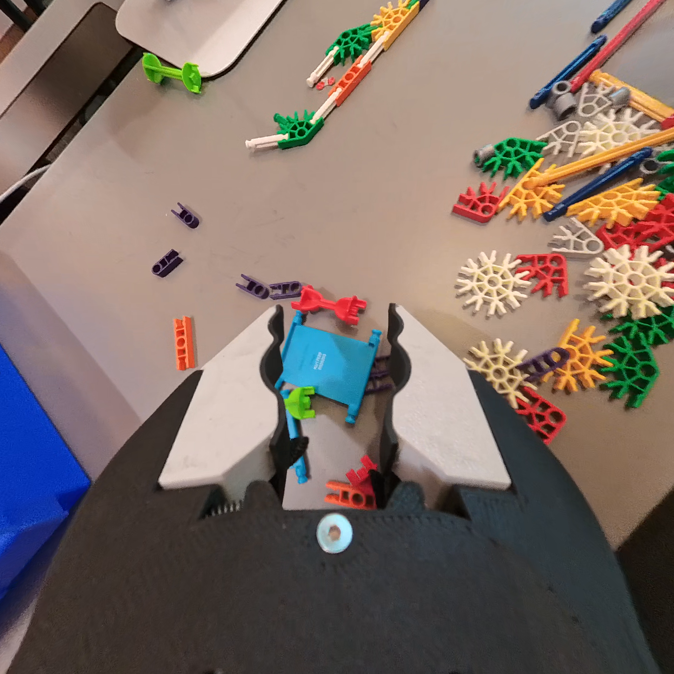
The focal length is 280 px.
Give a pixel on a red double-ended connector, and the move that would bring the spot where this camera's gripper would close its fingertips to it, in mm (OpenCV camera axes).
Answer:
(336, 306), offset (0, -3, 20)

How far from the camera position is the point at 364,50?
8.46 inches

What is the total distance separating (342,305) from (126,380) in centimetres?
17.3

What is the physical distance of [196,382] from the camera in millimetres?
87

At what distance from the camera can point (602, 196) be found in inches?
6.19

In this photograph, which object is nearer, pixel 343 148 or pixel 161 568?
pixel 161 568

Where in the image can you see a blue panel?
[328, 365]

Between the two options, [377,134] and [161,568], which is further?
[377,134]

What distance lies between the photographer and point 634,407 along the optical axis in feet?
0.453

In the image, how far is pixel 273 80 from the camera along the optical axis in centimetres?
22.9

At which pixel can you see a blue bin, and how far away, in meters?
(29,456), 0.183 meters

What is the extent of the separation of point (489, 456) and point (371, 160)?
0.661ft

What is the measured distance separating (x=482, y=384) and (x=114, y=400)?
24.5cm

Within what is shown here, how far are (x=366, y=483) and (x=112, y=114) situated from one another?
0.380 meters

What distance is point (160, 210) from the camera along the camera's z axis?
0.232 m

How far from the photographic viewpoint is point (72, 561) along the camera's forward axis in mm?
49

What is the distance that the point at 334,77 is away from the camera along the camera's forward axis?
0.705 ft

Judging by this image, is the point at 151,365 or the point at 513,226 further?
the point at 151,365

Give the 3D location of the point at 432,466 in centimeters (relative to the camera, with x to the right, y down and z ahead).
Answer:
(2.2, 2.9, 6.4)

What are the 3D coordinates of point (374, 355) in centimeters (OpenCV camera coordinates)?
(2.2, 1.1, 16.5)
